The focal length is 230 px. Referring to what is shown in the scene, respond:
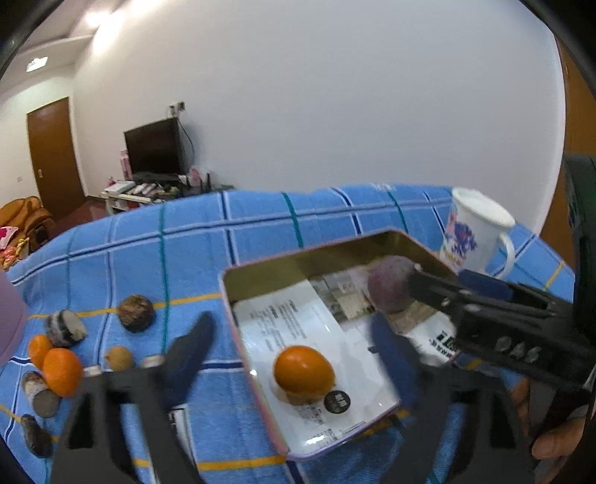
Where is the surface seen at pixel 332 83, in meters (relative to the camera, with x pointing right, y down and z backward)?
(0.208, -0.867, -0.897)

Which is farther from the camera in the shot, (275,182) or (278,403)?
(275,182)

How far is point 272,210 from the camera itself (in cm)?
26.3

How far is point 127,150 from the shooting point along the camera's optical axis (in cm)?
152.7

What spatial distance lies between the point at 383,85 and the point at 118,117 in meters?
2.50

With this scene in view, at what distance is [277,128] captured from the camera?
1155 millimetres

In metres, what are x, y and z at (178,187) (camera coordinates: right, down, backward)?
(-0.790, -0.473, -1.401)

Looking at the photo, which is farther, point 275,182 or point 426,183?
point 275,182

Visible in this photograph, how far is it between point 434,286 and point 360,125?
1.12 m

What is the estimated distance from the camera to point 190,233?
0.24 meters

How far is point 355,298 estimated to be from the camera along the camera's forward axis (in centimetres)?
21.6

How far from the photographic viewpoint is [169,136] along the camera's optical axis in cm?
129.8

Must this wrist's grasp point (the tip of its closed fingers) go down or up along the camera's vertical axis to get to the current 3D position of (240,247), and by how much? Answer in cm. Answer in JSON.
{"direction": "up", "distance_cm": 4.3}

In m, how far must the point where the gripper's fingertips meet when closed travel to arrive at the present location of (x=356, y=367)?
0.08

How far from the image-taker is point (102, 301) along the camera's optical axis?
193 mm

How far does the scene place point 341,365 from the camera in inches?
6.26

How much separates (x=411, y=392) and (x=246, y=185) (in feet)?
4.98

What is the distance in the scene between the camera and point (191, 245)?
234 mm

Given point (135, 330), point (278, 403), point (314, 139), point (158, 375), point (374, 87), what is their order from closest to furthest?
point (158, 375)
point (278, 403)
point (135, 330)
point (374, 87)
point (314, 139)

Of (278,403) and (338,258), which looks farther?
(338,258)

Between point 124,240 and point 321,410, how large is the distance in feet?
0.89

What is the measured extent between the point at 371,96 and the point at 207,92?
104.1 cm

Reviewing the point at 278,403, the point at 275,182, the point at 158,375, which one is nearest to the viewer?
the point at 158,375

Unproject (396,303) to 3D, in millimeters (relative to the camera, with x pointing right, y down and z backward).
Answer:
(92, 43, -182)

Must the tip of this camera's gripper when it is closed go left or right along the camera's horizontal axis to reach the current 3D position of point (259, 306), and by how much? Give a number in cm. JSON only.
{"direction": "left", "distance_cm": 3.0}

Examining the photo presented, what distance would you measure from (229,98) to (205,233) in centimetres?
133.8

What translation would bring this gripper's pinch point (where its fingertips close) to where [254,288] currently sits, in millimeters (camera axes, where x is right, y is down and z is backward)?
(-34, -4, -76)
